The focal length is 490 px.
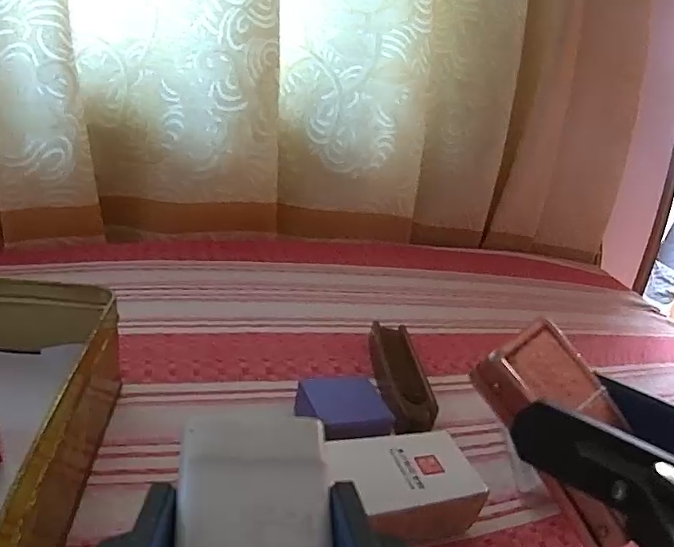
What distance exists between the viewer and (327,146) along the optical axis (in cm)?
45.8

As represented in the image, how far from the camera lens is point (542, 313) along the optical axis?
1.481 feet

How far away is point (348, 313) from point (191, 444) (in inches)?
10.18

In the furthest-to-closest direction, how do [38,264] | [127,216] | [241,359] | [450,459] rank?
[127,216], [38,264], [241,359], [450,459]

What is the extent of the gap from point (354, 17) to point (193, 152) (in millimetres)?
192

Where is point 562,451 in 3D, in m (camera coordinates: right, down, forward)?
(0.063, 0.044, 0.115)

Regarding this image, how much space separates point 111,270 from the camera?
0.361 meters

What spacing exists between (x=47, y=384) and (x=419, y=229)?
0.426 meters

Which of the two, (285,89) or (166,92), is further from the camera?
(285,89)

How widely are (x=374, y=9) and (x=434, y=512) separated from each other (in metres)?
0.405

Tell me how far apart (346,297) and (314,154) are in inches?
6.09

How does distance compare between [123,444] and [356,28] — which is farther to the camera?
[356,28]

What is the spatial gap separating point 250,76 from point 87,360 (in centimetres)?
29.4

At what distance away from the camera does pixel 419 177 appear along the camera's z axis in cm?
52.0

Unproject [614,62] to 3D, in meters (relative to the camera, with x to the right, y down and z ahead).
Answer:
(0.368, -0.290, 0.519)

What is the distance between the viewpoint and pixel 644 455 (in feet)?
0.321

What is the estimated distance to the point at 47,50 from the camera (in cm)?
30.0

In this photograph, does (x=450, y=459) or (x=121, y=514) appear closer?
(x=121, y=514)

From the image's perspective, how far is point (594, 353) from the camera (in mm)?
396

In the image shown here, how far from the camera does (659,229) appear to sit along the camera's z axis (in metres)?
0.816

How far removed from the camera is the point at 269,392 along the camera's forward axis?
256 mm

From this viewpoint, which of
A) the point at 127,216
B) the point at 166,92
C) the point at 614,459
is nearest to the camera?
the point at 614,459

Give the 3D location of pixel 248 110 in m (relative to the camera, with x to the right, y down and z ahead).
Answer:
(-0.070, -0.142, 0.398)
